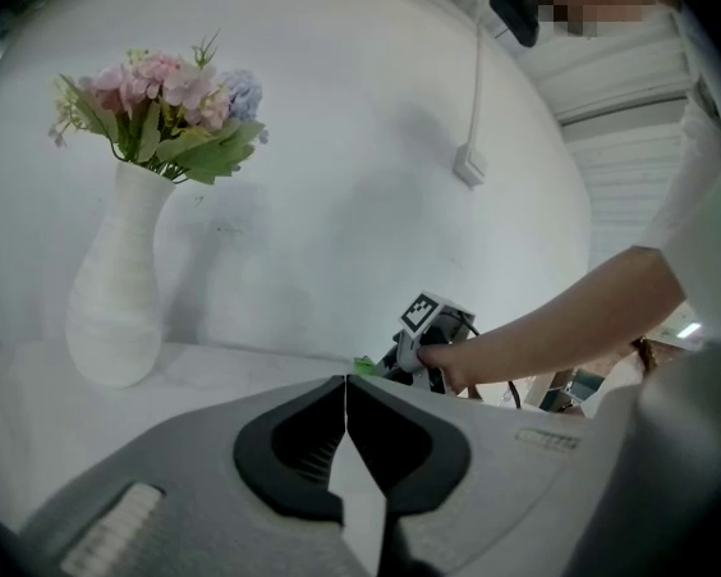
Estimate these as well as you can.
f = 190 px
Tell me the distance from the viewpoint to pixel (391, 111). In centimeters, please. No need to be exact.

approx. 35 centimeters

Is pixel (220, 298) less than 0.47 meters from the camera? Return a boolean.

true

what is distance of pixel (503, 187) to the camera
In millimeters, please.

approx. 529 millimeters

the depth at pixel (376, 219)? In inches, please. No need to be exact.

approx. 15 inches

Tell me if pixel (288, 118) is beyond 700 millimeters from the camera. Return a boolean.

false

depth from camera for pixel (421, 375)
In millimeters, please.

approx. 238 millimeters

